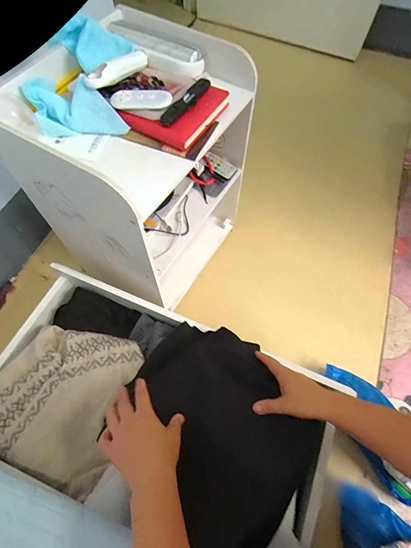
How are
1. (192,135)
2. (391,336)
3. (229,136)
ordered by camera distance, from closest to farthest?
(192,135)
(229,136)
(391,336)

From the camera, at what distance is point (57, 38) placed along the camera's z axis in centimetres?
50.6

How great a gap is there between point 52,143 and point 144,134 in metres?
0.150

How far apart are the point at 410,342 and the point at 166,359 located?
2.035 feet

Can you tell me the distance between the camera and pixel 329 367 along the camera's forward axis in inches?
27.83

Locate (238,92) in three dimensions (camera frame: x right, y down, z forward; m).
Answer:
(0.058, -0.317, 0.539)

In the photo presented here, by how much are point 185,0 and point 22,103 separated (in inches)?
57.21

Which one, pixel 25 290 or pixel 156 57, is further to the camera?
pixel 25 290

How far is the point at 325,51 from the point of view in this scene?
1426 mm

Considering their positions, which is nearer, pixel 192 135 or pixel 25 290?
pixel 192 135

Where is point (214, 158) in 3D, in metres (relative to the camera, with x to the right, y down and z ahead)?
(0.019, -0.263, 0.698)

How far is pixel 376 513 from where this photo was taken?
0.577m

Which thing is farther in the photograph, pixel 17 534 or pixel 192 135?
pixel 192 135

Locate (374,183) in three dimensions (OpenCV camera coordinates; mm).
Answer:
(518, -279, 945)

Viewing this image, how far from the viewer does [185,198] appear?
26.31 inches

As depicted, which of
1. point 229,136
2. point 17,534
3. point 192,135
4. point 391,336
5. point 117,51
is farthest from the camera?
point 391,336

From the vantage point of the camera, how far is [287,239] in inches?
36.76

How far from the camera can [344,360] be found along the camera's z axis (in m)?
0.760

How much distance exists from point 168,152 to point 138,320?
1.149ft

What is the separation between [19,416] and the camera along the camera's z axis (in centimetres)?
53.9

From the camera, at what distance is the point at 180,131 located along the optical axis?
0.469 meters

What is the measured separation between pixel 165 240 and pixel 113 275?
19.0 cm

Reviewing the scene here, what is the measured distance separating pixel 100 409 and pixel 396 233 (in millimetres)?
912
